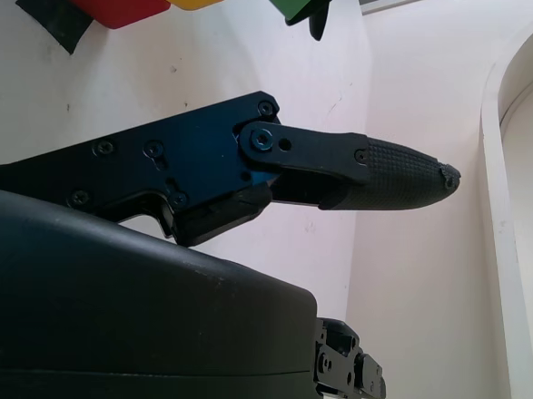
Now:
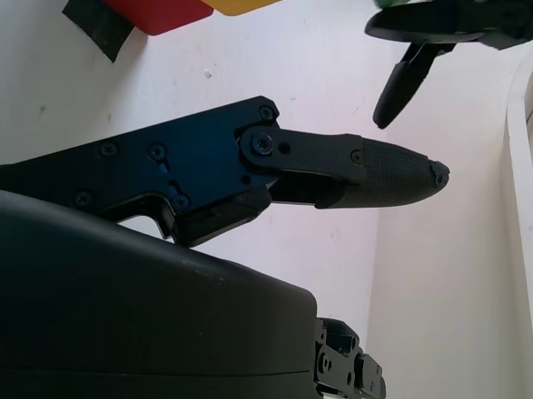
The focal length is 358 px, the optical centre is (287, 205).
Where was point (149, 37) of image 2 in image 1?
[109, 30]
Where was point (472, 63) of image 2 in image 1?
[450, 64]
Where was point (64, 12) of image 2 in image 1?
[17, 3]
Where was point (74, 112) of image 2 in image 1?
[30, 104]
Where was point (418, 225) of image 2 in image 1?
[396, 222]
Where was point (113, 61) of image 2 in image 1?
[70, 53]
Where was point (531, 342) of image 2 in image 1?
[502, 333]
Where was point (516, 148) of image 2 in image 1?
[489, 146]
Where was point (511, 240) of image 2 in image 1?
[485, 236]
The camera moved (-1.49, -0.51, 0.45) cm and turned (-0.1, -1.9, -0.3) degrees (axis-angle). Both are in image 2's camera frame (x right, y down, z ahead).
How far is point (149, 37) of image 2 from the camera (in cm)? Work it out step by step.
In image 1: (109, 30)
Lens distortion: small
With the camera's turn undone = (109, 30) rotated by (0.1, 1.9, 0.3) degrees = (124, 31)
Shift in x = 124 - 149 = -25 px
Pixels from centre = 124 - 287 = -163 px
Depth = (focal length * move right - pixels from centre * move ahead) / shift = (358 * (-1.49) - (-163) * 0.45) / (-25) = (-533.42 - (-73.35)) / (-25) = -460.07 / (-25) = 18.4 cm
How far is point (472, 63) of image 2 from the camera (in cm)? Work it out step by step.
In image 1: (450, 64)
Lens distortion: small
With the camera's turn undone = (450, 64) rotated by (0.1, 1.9, 0.3) degrees = (465, 62)
Shift in x = 465 - 472 = -7 px, too small to triangulate
Depth ≈ 84.6 cm
